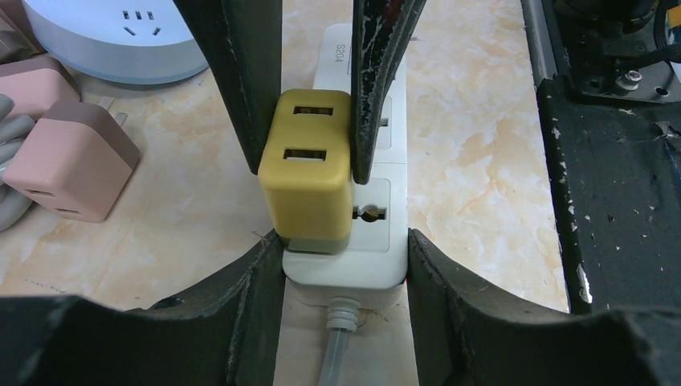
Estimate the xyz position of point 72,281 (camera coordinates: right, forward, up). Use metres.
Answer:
(-0.127, 0.159, -0.041)

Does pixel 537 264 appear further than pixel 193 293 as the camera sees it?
Yes

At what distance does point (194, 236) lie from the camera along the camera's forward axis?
172mm

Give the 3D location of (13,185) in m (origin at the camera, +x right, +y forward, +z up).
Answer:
(-0.141, 0.145, 0.003)

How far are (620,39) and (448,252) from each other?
216mm

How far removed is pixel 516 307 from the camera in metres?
0.07

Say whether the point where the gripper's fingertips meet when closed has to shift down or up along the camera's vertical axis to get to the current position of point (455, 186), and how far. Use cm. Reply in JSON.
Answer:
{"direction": "up", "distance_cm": 2.3}

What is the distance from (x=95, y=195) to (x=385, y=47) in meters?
0.16

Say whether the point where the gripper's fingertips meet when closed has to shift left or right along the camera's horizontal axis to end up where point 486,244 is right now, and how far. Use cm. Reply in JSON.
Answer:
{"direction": "right", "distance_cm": 7.0}

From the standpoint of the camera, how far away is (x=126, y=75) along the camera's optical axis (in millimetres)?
201

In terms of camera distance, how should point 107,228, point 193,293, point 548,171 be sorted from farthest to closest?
1. point 548,171
2. point 107,228
3. point 193,293

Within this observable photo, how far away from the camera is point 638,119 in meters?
0.22

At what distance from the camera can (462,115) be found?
219mm

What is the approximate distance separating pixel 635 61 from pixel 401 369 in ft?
0.82

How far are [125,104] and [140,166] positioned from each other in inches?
2.11

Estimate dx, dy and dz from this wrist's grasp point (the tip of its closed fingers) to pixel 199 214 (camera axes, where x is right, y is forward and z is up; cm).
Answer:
(-7.6, 3.0, 0.8)

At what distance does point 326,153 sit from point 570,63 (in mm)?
222

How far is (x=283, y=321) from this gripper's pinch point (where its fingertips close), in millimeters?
46

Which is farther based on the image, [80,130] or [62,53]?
[62,53]

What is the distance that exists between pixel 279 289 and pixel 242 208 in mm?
69

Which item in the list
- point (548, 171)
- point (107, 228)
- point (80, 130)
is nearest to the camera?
point (80, 130)

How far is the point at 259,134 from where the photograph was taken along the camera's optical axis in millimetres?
100

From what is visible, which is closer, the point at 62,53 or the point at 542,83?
the point at 62,53

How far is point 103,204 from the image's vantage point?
17.1 cm

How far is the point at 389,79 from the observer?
87 mm

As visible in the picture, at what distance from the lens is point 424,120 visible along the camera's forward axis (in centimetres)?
21.6

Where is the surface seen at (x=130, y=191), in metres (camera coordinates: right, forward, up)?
(-0.116, 0.185, 0.001)
